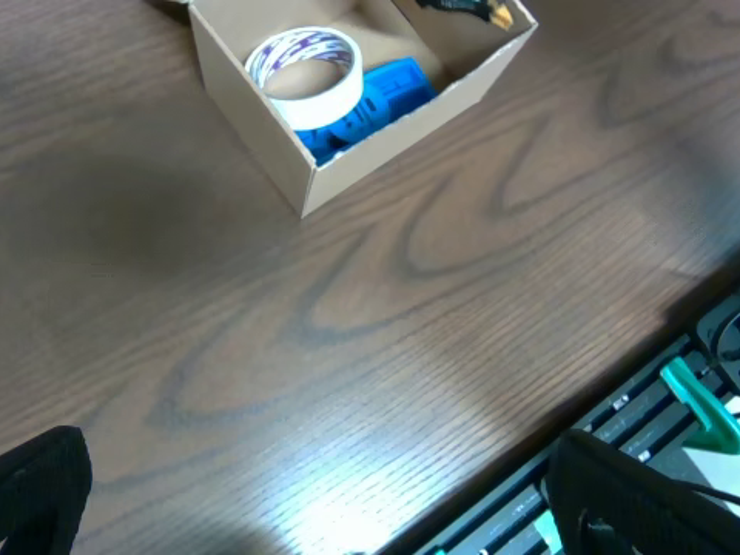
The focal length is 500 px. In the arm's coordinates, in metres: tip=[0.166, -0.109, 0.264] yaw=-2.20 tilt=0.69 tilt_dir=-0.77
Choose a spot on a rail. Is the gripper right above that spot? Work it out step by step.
Rail: pixel (711, 384)
Going straight down, the gripper lands at: (273, 410)
Gap right in the picture ≈ 0.336 m
Gap up in the picture ≈ 0.019 m
Picture right, in the arm's axes = (cos(yaw), sin(yaw)) = (cos(-2.20), sin(-2.20)) = (-0.589, -0.808)
Picture up, in the arm's axes = (-sin(yaw), cos(yaw)) = (0.808, -0.589)
Move = gap right * picture right + gap up * picture up = 0.336 * (-0.589, -0.808) + 0.019 * (0.808, -0.589) = (-0.183, -0.283) m
Target = tip + move = (0.166, -0.109) + (-0.183, -0.283) = (-0.017, -0.392) m
Distance to move = sqrt((-0.183)^2 + (-0.283)^2) = 0.337 m
Lined up (within 0.02 m)? 0.337 >= 0.02, so no
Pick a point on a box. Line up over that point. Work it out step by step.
Box: pixel (279, 147)
Going straight down, the gripper lands at: (273, 410)
Gap right in the picture ≈ -0.001 m
Gap up in the picture ≈ 0.170 m
Picture right, in the arm's axes = (cos(yaw), sin(yaw)) = (cos(-2.20), sin(-2.20)) = (-0.589, -0.808)
Picture up, in the arm's axes = (-sin(yaw), cos(yaw)) = (0.808, -0.589)
Move = gap right * picture right + gap up * picture up = -0.001 * (-0.589, -0.808) + 0.170 * (0.808, -0.589) = (0.138, -0.099) m
Target = tip + move = (0.166, -0.109) + (0.138, -0.099) = (0.304, -0.208) m
Distance to move = sqrt(0.138^2 + (-0.099)^2) = 0.170 m
Lined up before the move (within 0.02 m)? 0.170 >= 0.02, so no
